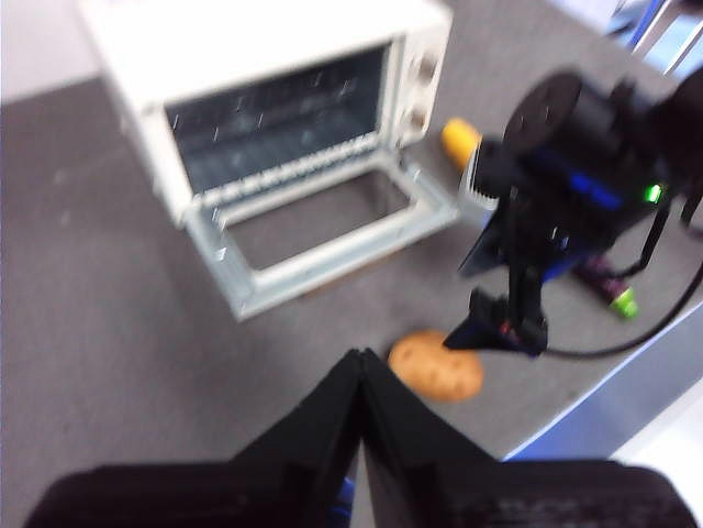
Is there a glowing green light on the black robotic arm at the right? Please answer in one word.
Yes
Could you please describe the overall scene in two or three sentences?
A white toaster oven with its door hanging open sits on a dark grey surface, with a few food-like items nearby, including a brown potato-like one and a dark purple one with a green end. A black robotic arm with a cable and a small green light reaches in from the right, and dark gripper fingers are visible at the bottom.
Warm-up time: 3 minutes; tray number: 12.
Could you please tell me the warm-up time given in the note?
The warm-up time is 3 minutes.
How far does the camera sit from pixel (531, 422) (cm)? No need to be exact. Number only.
51
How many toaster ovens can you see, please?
One toaster oven.
